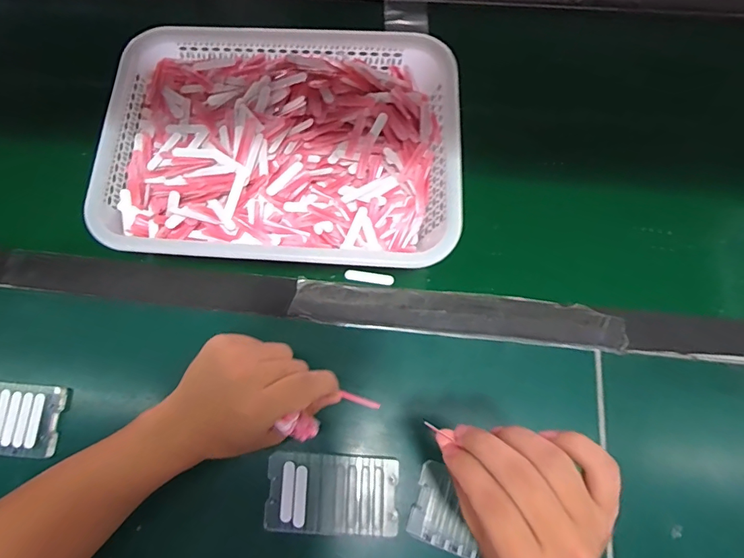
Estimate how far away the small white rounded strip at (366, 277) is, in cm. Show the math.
Edge pixels: (344, 273), (394, 281)
Physical span ≈ 5.6 cm
Span in the image = √((394 − 344)² + (281 − 273)²) = 51 px
Focal length ≈ 450 px
Distance from the camera = focal length × physical span / span in the image = 450 × 5.6 / 51 = 49.4 cm
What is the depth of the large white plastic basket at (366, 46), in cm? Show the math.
Edge pixels: (101, 135), (462, 153)
Physical span ≈ 39.4 cm
Span in the image = √((462 − 101)² + (153 − 135)²) = 361 px
Distance from the camera = focal length × physical span / span in the image = 450 × 39.4 / 361 = 49.1 cm
